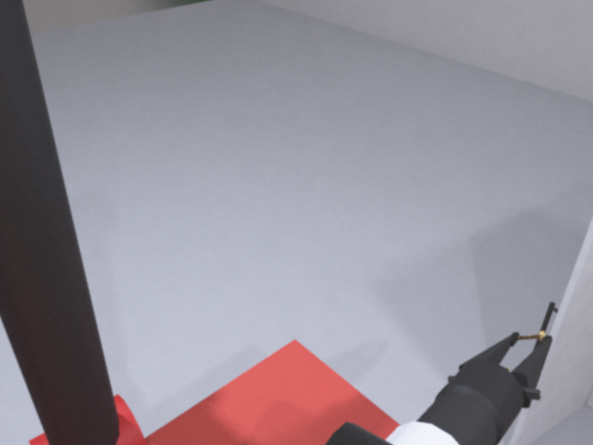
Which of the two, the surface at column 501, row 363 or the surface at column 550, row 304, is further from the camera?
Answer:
surface at column 501, row 363
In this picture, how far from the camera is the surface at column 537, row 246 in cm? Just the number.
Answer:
209.9
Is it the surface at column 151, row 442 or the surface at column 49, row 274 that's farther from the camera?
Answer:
surface at column 151, row 442
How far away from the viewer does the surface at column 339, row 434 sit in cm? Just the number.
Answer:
40.0
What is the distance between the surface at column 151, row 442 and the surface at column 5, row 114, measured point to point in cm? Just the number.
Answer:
52.0
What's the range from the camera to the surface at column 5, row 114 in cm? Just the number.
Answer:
30.2
